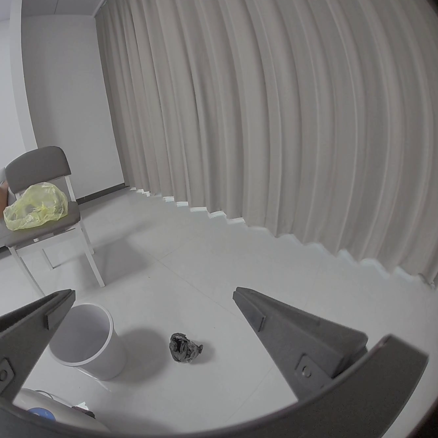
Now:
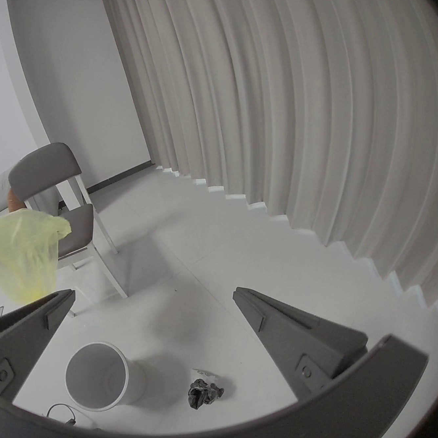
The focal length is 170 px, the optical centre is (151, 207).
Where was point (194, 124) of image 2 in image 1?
[165, 148]
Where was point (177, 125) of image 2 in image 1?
[151, 150]
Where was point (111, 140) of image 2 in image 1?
[90, 161]
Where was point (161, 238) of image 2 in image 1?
[135, 240]
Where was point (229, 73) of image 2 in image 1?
[194, 107]
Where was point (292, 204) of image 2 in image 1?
[246, 206]
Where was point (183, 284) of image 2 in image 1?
[156, 272]
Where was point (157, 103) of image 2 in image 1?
[135, 130]
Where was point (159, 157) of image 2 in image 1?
[133, 179]
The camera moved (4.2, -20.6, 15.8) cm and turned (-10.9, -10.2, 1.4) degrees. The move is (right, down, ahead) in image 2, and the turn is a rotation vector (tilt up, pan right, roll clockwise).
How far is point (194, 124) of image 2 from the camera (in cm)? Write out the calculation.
Same point in image 1: (165, 148)
Lens distortion: too large to triangulate
Estimated depth ≈ 136.9 cm
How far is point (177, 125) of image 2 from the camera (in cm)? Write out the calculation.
Same point in image 1: (151, 150)
Lens distortion: too large to triangulate
Estimated depth ≈ 153.4 cm
